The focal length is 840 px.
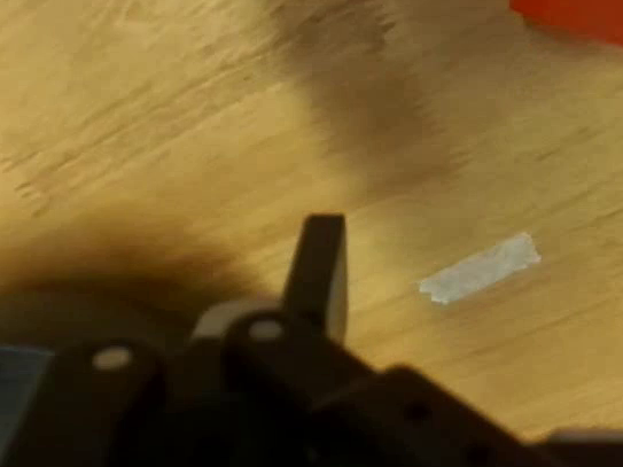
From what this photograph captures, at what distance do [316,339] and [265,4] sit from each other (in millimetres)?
152

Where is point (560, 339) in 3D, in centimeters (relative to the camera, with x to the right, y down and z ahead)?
(8.6, 3.7, 28.4)

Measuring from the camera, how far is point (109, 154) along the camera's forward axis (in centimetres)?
27.6

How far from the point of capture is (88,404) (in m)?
0.104

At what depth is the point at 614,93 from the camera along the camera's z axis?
0.240 meters

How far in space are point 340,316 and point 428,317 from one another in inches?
5.53

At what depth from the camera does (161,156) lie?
0.898ft

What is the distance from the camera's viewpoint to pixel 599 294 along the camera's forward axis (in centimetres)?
27.3

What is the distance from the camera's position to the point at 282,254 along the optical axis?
0.284 m

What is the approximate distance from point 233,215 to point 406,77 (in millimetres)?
74

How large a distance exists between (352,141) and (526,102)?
2.15 inches

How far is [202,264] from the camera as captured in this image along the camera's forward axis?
0.955ft

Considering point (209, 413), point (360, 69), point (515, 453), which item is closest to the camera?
point (515, 453)

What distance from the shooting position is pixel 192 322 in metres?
0.300

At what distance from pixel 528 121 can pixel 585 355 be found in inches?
3.55

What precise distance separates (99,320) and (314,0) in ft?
0.367

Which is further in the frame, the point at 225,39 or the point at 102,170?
the point at 102,170

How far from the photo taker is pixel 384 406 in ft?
0.303

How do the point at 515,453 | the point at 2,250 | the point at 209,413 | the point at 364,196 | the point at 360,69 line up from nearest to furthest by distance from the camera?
the point at 515,453, the point at 209,413, the point at 360,69, the point at 364,196, the point at 2,250

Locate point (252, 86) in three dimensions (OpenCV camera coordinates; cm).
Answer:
(-1.7, -4.5, 25.7)

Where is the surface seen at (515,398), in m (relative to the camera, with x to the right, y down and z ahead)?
(0.073, 0.059, 0.299)

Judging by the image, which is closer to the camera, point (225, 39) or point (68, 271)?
point (225, 39)
